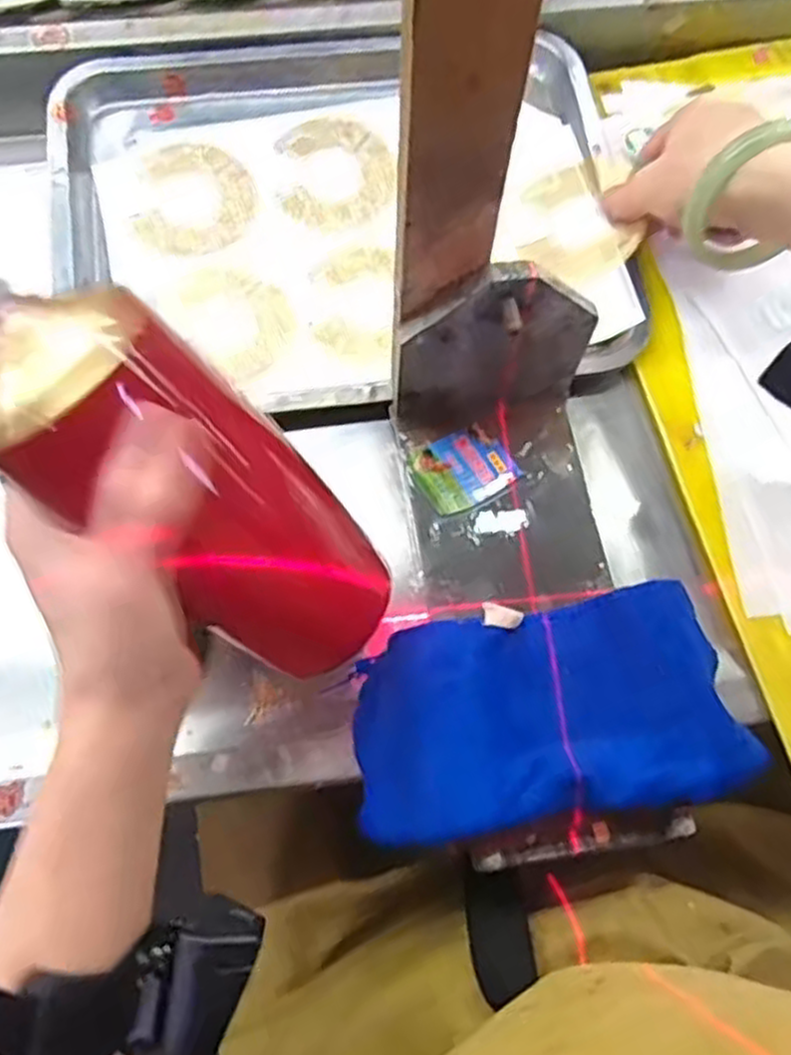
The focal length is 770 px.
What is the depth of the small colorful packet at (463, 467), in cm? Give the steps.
Edges: (421, 491), (503, 445)
Actual size ≈ 5.3 cm
Apparent size = √((503 − 421)² + (491 − 445)²) = 94 px
Depth = focal length × actual size ÷ apparent size = 770 × 5.3 ÷ 94 = 43.4 cm
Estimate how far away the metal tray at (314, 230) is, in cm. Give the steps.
Edges: (49, 219), (606, 177)
Actual size ≈ 35.1 cm
Apparent size = √((606 − 49)² + (219 − 177)²) = 559 px
Depth = focal length × actual size ÷ apparent size = 770 × 35.1 ÷ 559 = 48.3 cm
